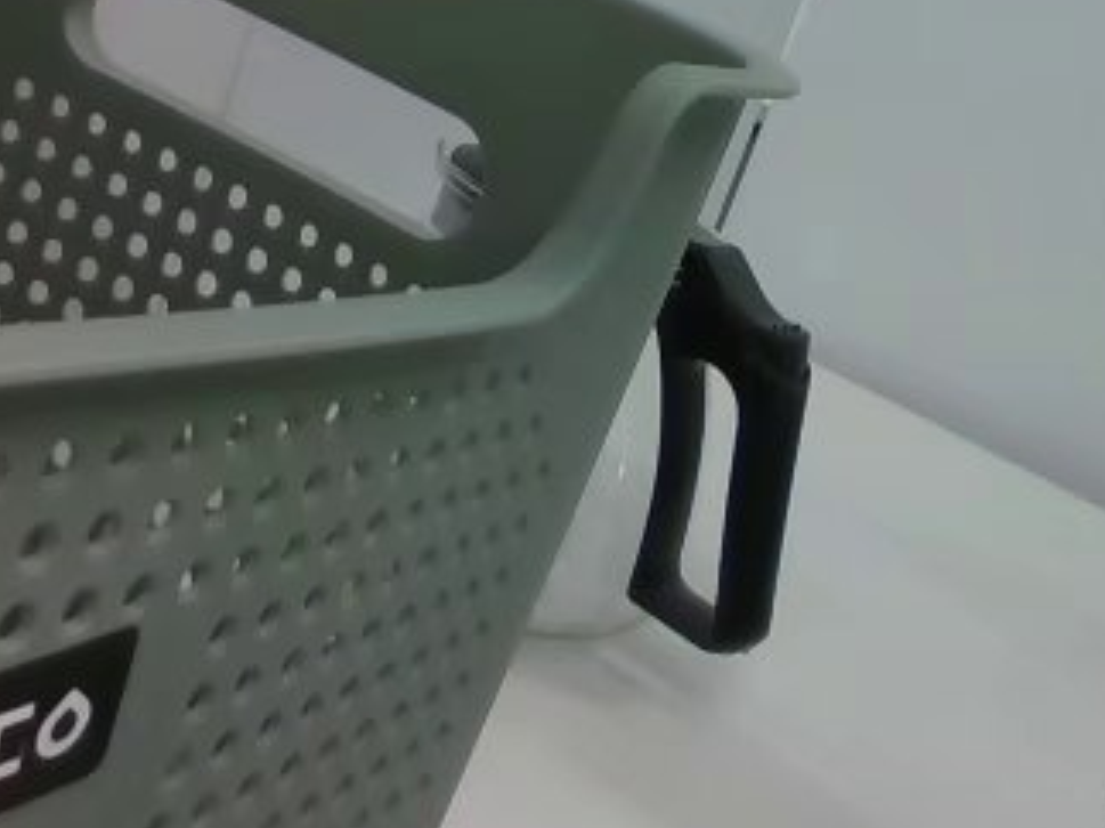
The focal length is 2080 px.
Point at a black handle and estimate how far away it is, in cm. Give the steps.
Pixel: (720, 319)
Opposite edges: (702, 647), (744, 256)
Span in the image = √((744 - 702)² + (647 - 256)²) = 393 px
Real span ≈ 10.7 cm
Distance = focal length · real span / span in the image = 2080 · 10.7 / 393 = 56.6 cm
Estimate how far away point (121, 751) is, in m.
0.269
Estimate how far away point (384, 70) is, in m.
0.429
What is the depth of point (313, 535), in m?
0.289
